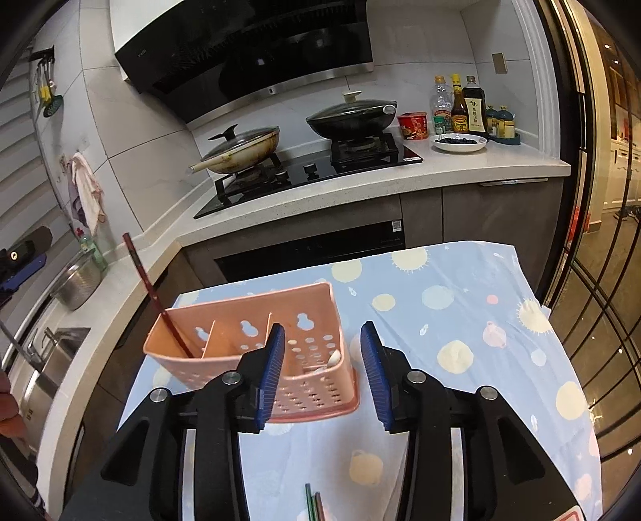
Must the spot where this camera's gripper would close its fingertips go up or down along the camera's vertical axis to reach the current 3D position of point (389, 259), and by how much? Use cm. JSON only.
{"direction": "up", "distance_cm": 5.5}

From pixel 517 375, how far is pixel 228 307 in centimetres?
32.6

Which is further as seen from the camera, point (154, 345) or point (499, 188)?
point (499, 188)

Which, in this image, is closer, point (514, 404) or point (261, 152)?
point (514, 404)

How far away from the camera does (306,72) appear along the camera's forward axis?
77.7cm

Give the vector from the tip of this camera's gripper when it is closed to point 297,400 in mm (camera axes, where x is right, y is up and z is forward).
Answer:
(-25, -88, 85)

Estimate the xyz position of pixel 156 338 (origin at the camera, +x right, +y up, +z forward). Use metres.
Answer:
(-0.168, -0.070, 0.205)

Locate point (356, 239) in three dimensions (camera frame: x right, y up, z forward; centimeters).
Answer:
(9.6, 8.5, 68.5)

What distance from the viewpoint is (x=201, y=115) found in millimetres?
883

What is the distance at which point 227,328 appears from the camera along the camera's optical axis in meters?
0.236

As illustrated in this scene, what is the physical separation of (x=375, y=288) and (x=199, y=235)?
0.557 metres

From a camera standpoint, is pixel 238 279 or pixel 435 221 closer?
pixel 435 221

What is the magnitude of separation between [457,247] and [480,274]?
0.071 metres

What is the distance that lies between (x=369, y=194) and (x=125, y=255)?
89.5 cm

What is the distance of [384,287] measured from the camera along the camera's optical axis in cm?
37.2

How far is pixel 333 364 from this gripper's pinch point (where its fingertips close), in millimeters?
71

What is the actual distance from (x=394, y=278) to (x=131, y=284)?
2.116 feet

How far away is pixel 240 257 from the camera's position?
742 mm

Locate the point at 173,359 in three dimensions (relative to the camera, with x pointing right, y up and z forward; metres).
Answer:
(-0.123, -0.074, 0.170)

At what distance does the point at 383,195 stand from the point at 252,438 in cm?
57.2

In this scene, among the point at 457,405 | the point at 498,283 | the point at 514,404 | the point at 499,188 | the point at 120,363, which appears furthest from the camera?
the point at 499,188

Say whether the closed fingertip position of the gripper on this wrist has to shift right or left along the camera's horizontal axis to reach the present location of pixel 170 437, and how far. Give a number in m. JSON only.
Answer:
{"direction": "left", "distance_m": 0.047}

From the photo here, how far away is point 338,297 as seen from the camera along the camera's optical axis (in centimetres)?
38.2

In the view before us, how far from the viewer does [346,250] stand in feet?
2.329

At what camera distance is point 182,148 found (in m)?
0.921

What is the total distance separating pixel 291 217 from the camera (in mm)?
648

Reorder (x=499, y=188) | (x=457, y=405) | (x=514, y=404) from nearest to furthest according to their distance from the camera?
(x=457, y=405) → (x=514, y=404) → (x=499, y=188)
